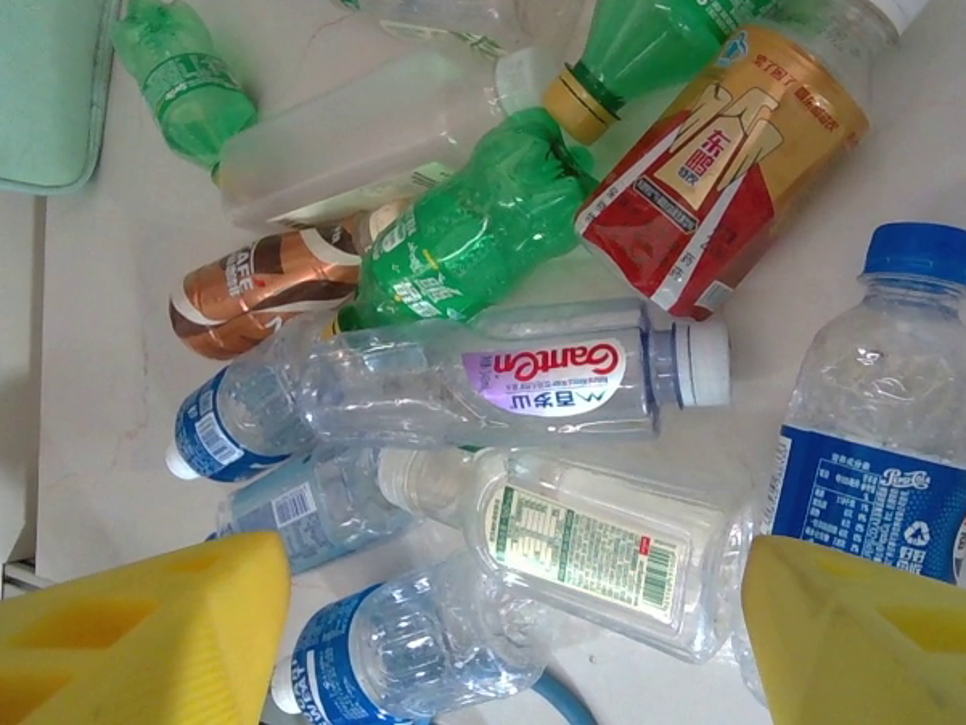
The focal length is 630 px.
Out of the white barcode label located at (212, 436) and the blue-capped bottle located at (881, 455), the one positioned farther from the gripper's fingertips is the white barcode label.
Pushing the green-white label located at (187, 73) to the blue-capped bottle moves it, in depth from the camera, closer
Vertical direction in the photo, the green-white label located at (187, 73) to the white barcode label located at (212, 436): down.
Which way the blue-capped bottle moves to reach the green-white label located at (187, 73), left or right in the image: left.
